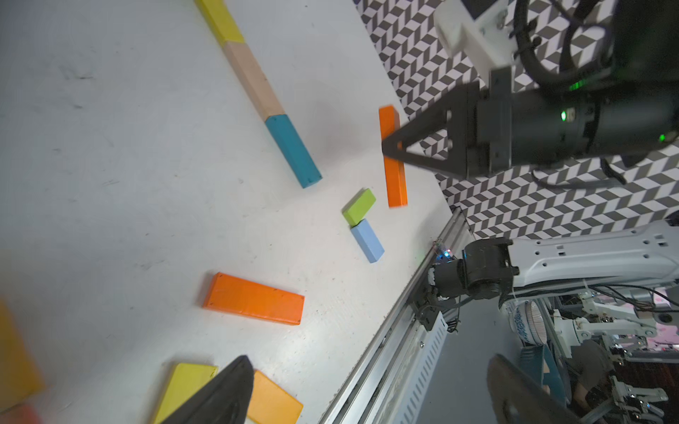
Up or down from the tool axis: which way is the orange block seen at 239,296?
Down.
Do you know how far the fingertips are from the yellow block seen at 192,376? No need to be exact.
Roughly 0.16 meters.
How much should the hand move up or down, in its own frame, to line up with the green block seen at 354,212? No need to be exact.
Down 0.06 meters.
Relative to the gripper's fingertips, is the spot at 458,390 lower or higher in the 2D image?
Lower.
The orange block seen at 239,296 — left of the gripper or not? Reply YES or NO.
YES.
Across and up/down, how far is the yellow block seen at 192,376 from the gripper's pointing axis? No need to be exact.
Left 0.13 meters / down 0.09 meters.
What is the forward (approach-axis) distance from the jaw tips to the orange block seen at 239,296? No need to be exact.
Roughly 0.11 meters.
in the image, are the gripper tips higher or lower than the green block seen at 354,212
Lower.
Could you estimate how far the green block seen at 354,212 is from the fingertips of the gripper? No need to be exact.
Roughly 0.28 meters.
